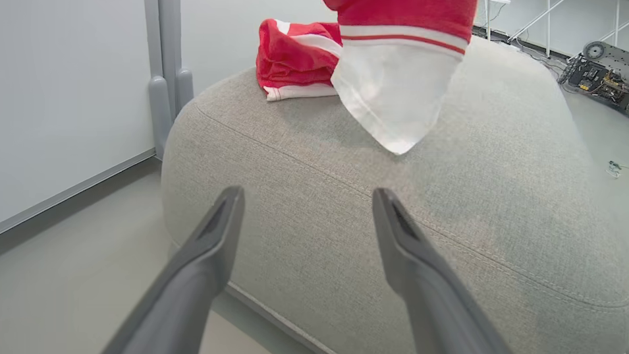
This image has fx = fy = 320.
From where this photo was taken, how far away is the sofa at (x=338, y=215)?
Around 31.6 centimetres.

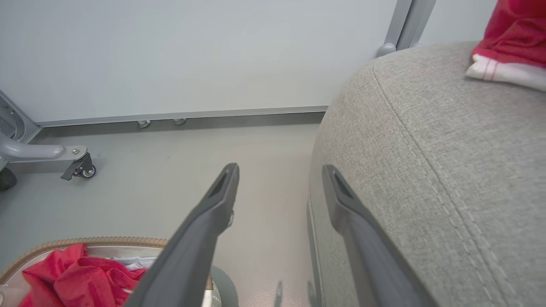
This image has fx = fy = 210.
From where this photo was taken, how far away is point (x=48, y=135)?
Around 64.8 centimetres.

